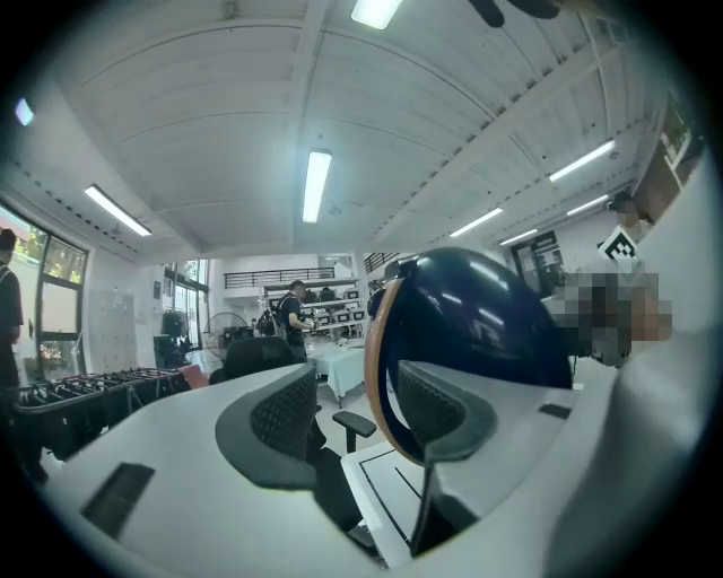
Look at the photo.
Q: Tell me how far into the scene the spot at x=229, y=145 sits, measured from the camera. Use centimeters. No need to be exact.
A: 112
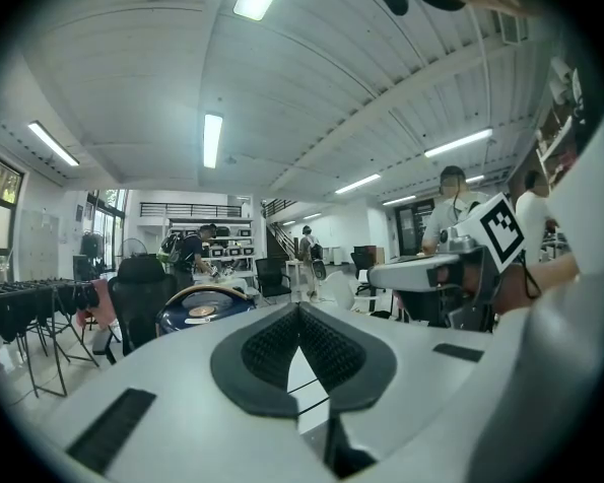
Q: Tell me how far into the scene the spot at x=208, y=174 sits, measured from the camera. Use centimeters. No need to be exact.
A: 287
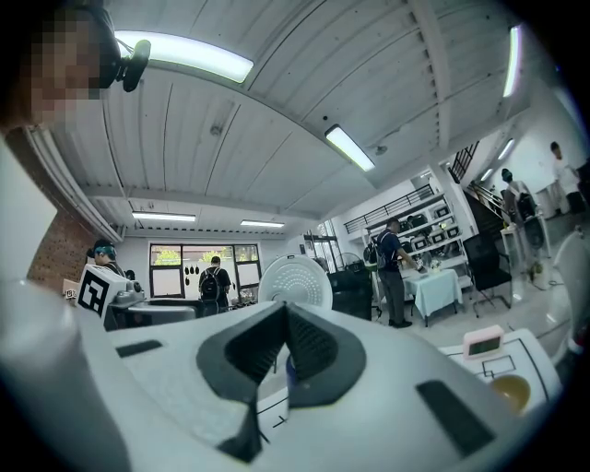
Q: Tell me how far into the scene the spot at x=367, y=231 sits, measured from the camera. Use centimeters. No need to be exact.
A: 325
